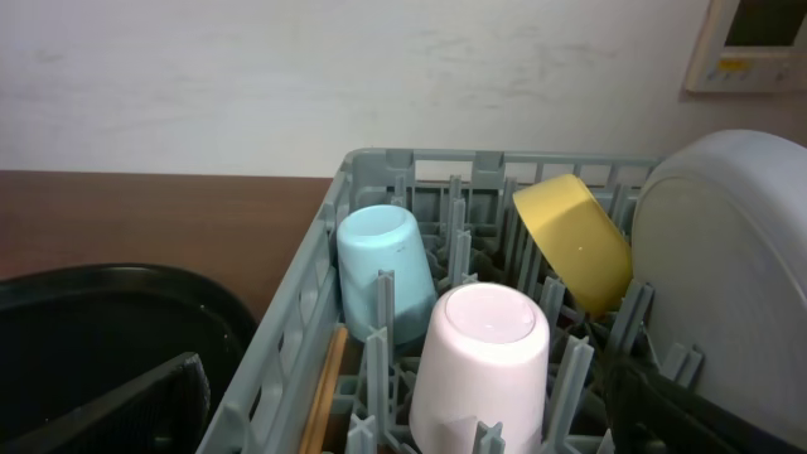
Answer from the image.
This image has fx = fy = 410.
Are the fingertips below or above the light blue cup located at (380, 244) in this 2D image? below
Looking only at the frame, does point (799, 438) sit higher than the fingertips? no
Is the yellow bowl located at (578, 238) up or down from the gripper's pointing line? down
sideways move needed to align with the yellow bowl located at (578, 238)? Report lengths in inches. right by 4.7 inches
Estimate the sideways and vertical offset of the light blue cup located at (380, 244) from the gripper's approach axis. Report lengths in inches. left by 0.6 inches / down by 2.0 inches
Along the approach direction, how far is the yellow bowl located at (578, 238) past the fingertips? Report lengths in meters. 0.177 meters
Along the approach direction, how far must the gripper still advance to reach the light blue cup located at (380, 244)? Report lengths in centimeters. 16.7 centimeters
